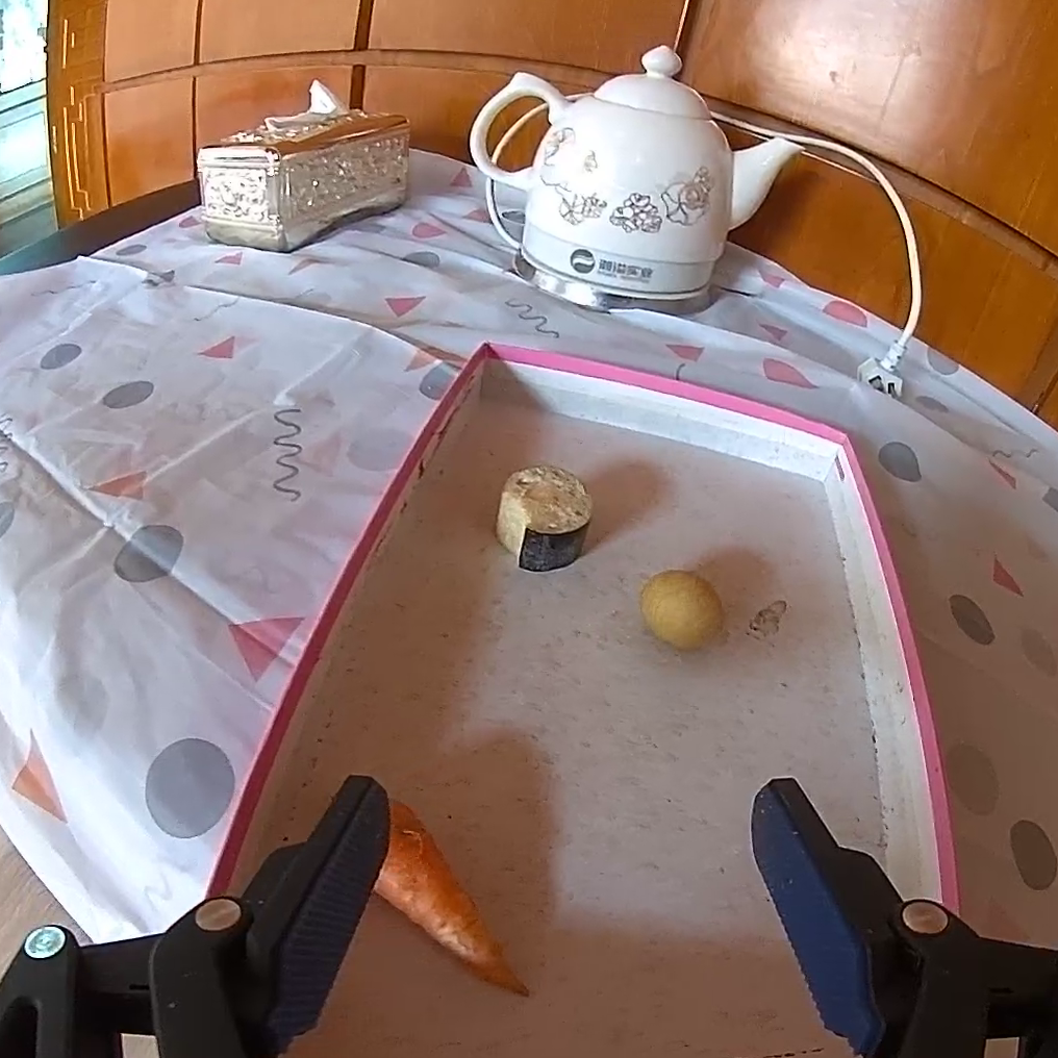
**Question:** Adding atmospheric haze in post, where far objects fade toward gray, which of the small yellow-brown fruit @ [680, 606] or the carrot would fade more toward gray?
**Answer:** the small yellow-brown fruit

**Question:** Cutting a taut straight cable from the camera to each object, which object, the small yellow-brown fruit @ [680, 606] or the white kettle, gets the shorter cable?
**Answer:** the small yellow-brown fruit

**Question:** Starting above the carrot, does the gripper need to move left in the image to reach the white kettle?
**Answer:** no

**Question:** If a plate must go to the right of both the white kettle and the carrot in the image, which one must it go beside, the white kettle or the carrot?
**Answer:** the white kettle

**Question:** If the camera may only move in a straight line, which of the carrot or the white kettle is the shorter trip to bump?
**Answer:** the carrot

